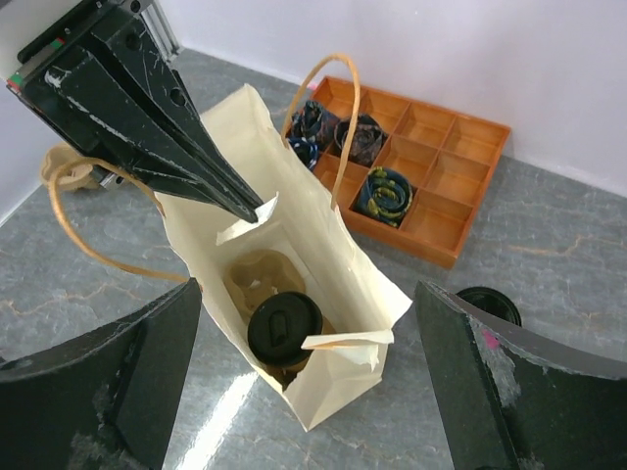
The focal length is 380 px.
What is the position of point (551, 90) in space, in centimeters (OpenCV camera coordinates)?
(34.3, -20.8, 54.2)

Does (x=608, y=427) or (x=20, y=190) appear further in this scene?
(x=20, y=190)

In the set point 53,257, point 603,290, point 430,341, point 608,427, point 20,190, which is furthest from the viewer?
point 20,190

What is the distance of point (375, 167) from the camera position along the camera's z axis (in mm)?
588

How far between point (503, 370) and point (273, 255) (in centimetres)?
50.5

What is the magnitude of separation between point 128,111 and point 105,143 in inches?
1.32

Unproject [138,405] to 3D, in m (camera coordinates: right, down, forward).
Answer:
(-0.044, 0.043, 0.096)

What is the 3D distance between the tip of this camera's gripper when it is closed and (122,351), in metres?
0.07

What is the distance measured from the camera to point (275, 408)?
508mm

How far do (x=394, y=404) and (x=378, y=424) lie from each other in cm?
3.2

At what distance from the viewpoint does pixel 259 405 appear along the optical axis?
1.679 feet

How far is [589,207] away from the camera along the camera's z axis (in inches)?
23.35

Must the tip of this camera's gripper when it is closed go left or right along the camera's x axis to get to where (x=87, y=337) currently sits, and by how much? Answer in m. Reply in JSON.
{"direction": "left", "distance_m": 0.052}

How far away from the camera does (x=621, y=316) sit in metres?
0.51

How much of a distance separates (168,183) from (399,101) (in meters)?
0.56

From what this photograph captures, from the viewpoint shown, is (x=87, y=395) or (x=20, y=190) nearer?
(x=87, y=395)

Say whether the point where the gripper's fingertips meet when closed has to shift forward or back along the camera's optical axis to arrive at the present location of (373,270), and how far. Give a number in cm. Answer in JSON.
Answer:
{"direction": "forward", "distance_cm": 11.7}

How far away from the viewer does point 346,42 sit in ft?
2.21

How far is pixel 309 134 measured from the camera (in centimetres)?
63.0

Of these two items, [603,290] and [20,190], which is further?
[20,190]

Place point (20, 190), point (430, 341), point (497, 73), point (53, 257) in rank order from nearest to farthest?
1. point (430, 341)
2. point (497, 73)
3. point (53, 257)
4. point (20, 190)

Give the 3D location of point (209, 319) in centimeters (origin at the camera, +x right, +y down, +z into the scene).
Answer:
(-15.5, 12.7, 57.8)

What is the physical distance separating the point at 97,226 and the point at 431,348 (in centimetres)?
70.3

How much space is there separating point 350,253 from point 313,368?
10.0 cm

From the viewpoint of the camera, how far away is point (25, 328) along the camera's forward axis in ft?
1.99

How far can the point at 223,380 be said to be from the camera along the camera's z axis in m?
0.53

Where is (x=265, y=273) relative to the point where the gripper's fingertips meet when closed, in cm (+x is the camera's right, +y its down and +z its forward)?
(-6.8, 3.6, 42.8)
